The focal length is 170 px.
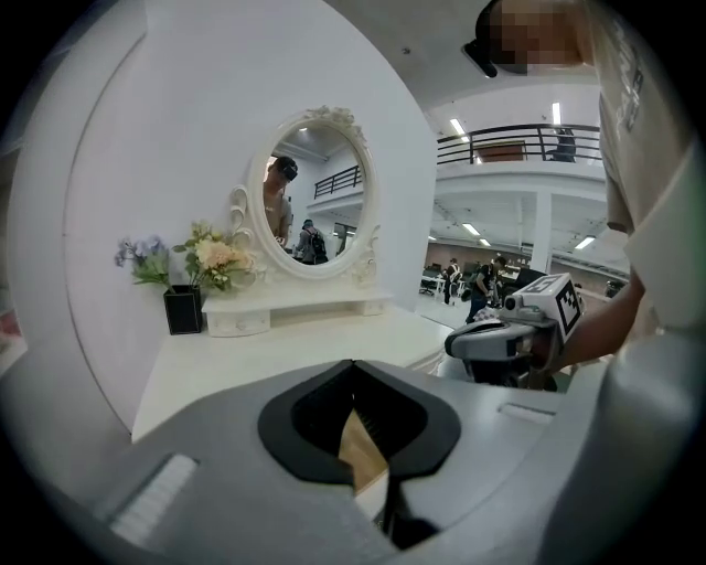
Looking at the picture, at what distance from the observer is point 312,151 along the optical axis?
22.08 inches

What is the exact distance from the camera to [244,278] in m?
0.481

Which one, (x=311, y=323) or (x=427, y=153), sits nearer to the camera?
(x=311, y=323)

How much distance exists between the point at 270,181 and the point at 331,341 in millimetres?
567

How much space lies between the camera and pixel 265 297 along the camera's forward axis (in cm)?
50.1

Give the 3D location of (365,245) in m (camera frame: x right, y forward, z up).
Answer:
(0.051, 0.783, 0.161)

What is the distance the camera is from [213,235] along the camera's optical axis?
1.267ft

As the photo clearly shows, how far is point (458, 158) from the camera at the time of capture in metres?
2.705

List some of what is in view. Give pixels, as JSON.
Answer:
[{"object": "black vase", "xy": [182, 309]}]

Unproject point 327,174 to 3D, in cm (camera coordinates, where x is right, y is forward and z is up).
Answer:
(-11.8, 63.5, 44.3)

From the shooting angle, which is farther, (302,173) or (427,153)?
(427,153)

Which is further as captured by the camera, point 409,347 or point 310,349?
point 409,347

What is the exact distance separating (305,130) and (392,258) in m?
0.753

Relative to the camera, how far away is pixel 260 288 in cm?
52.7

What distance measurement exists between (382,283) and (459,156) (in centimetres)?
374.6

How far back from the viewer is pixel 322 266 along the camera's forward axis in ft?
2.204

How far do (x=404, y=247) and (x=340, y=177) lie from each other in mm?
562

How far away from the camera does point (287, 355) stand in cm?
38.6
